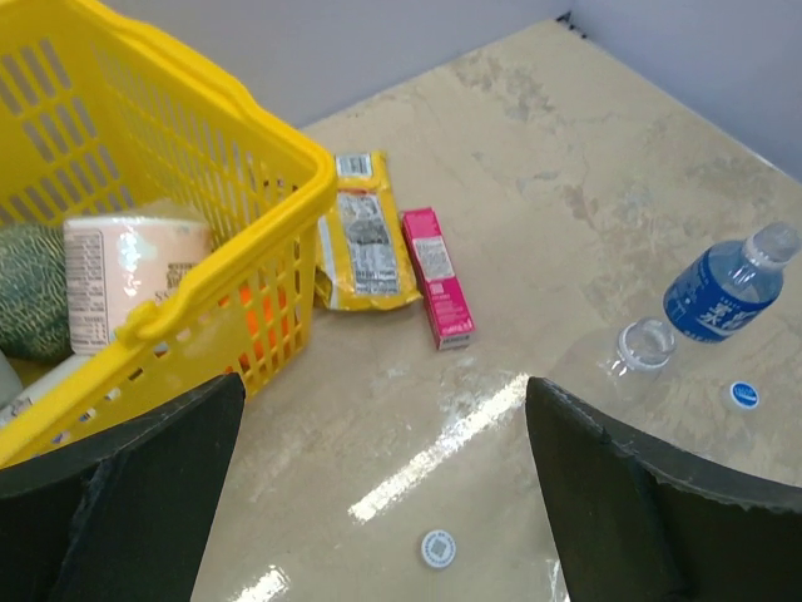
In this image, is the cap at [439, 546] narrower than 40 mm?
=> yes
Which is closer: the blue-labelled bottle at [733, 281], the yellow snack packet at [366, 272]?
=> the blue-labelled bottle
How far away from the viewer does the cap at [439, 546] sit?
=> 40.8 cm
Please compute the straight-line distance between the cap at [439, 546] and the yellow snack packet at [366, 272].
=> 26.6 cm
